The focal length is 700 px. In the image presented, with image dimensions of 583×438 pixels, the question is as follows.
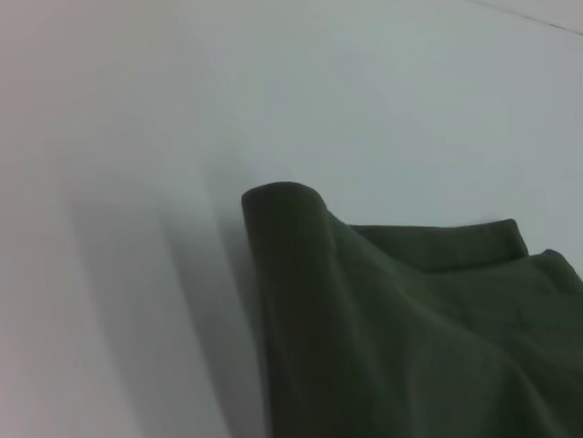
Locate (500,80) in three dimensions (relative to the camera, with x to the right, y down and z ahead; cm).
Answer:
(13.6, -9.0, 46.8)

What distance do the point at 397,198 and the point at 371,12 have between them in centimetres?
13.1

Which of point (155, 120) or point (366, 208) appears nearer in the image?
point (155, 120)

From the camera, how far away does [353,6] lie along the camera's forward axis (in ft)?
1.281

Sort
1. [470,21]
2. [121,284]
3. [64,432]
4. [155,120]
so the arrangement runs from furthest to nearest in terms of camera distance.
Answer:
[470,21] → [155,120] → [121,284] → [64,432]

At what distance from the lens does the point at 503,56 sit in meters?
0.495

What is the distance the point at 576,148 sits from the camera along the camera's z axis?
0.492 m

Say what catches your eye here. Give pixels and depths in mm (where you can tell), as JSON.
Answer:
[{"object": "pale bench", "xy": [90, 306], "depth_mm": 198}, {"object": "shirt", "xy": [436, 365]}]

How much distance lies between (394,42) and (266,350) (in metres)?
0.230

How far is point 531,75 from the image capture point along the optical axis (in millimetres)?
509

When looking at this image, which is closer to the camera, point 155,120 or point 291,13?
point 155,120

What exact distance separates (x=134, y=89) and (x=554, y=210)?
0.271 metres

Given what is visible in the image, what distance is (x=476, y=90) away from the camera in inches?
17.15

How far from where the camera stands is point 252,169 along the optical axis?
270mm

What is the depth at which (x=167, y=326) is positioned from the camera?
0.690 ft

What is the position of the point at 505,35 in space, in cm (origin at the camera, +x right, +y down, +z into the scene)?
(15.3, -13.2, 51.6)

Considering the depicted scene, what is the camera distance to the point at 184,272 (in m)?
0.225

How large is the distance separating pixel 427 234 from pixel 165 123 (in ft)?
0.438
